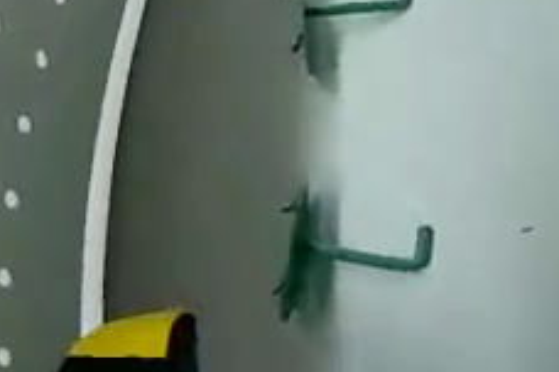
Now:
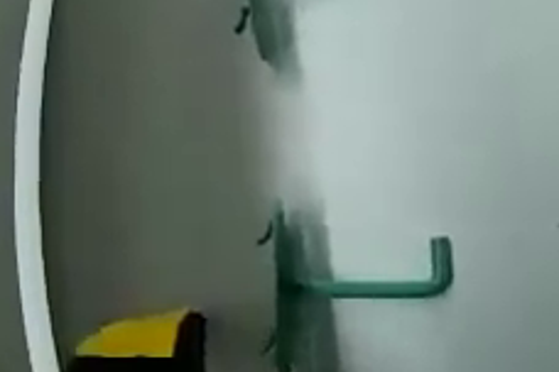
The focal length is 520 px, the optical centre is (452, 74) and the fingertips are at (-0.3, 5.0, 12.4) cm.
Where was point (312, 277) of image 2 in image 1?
[322, 241]
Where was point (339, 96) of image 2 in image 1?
[368, 106]
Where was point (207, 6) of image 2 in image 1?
[272, 27]
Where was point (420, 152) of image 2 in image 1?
[423, 158]
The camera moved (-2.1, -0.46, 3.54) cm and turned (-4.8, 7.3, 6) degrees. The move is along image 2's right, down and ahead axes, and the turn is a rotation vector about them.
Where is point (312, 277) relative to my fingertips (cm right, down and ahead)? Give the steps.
In image 1: (322, 241)
Lens distortion: noticeable, but triangulation still works here
Without the rotation = (322, 241) rotated by (4.8, -7.3, -6) degrees = (270, 216)
Disparity in y = 216 - 277 = -61 px
Pixels from centre = 216 - 74 = 142 px
Depth = (focal length * move down - pixels from centre * move ahead) / disparity = (520 * (-0.46) - 142 * 3.54) / (-61) = (-239.2 - 502.68) / (-61) = -741.88 / (-61) = 12.2 cm
Right of the camera ~ -3.6 cm
Down from the camera ~ 5.2 cm
From the fingertips = (right, down, depth) - fingertips = (-3.6, 5.2, 12.2) - (-0.3, 5.0, 12.4) = (-3.3, 0.2, -0.2) cm
Between the fingers? maybe
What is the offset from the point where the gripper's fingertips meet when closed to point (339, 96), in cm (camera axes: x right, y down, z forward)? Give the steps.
In image 1: (368, 106)
Lens distortion: small
Without the rotation = (368, 106) rotated by (4.8, -7.3, -6) degrees = (300, 75)
Disparity in x = 300 - 339 = -39 px
Pixels from centre = 300 - 452 = -152 px
Depth = (focal length * move right - pixels from centre * move ahead) / disparity = (520 * (-2.1) - (-152) * 3.54) / (-39) = (-1092 - (-538.08)) / (-39) = -553.92 / (-39) = 14.2 cm
Right of the camera = (x - centre x) * depth / focal length = (339 - 452) * 14.2 / 520 = -3.1 cm
Down from the camera = (y - centre y) * depth / focal length = (96 - 74) * 14.2 / 520 = 0.6 cm
From the fingertips = (right, down, depth) - fingertips = (-3.1, 0.6, 14.2) - (-0.3, 5.0, 12.4) = (-2.8, -4.4, 1.8) cm
Between the fingers? no
